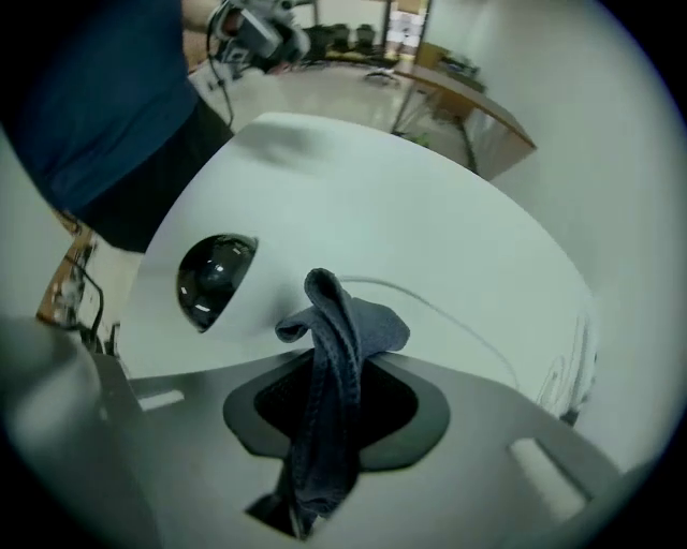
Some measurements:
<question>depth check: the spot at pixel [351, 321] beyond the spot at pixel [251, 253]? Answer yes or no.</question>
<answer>no</answer>
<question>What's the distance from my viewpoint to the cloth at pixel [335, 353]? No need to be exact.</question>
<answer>83 mm</answer>
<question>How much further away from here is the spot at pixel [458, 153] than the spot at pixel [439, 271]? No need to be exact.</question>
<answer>1122 mm</answer>
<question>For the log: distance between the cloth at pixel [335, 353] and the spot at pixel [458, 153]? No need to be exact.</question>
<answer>2223 mm</answer>
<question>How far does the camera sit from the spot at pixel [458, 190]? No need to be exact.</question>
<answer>236 mm</answer>
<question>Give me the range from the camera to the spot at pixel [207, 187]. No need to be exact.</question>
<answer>232 mm</answer>
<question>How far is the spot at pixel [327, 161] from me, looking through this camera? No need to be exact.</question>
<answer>244 mm</answer>
